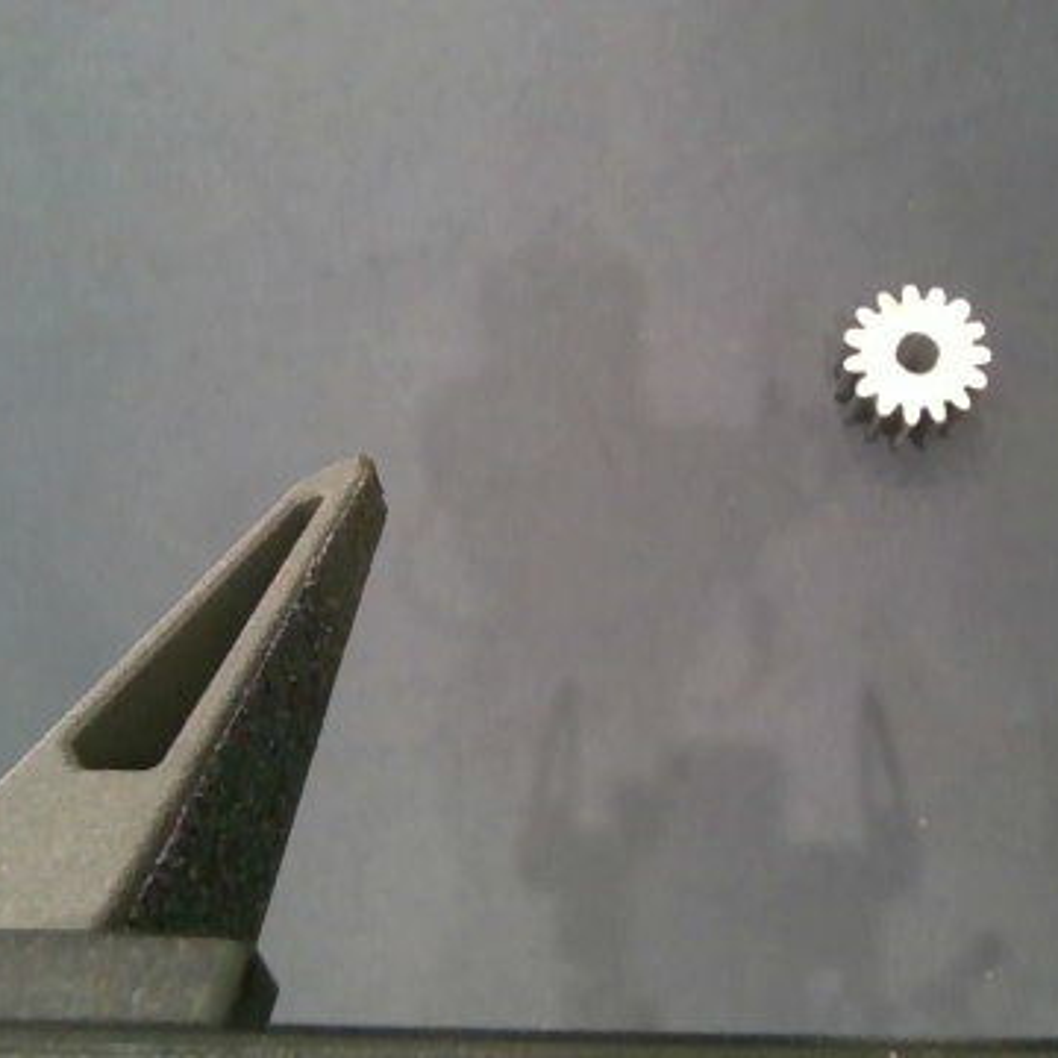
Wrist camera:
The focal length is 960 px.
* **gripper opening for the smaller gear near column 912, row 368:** 4.8 cm
